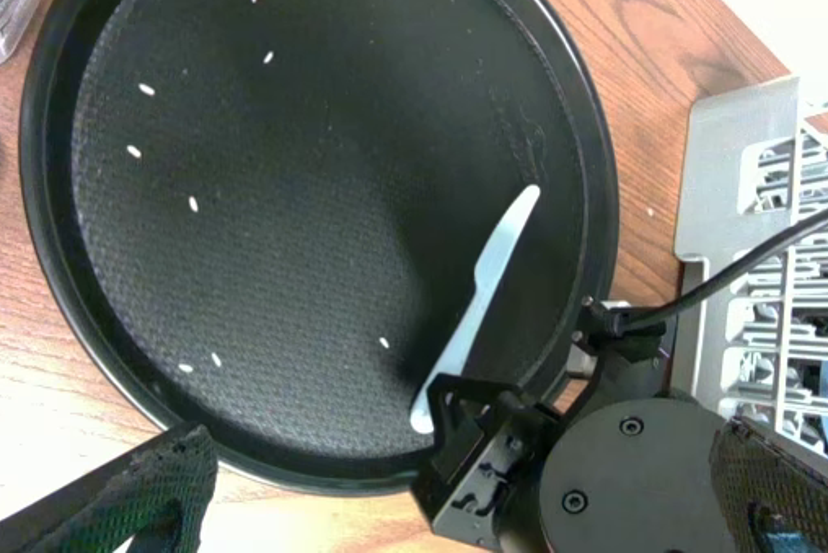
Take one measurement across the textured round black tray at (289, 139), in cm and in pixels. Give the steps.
Actual size: about 36.2 cm
Opposite edges: (31, 230), (615, 230)
Size in pixels = 615 - 31 = 584 px
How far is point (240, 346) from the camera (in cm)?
27.3
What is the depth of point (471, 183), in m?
0.359
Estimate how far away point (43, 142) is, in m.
0.223
